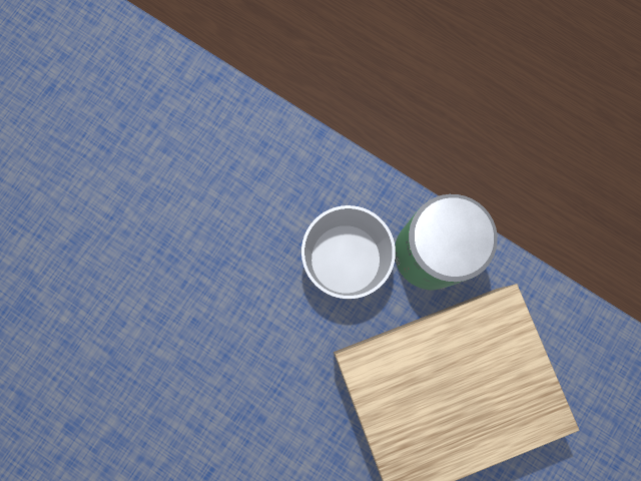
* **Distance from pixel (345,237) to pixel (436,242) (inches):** 5.1 inches
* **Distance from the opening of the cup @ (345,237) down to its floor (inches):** 2.3 inches
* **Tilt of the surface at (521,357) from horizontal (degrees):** 0 deg
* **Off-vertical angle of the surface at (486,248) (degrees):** 89 deg
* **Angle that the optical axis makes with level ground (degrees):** 82 deg
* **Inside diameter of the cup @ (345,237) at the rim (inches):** 3.1 inches
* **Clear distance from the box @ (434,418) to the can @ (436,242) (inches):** 0.7 inches
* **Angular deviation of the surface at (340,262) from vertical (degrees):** 90 deg
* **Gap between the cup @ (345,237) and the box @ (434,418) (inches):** 1.5 inches
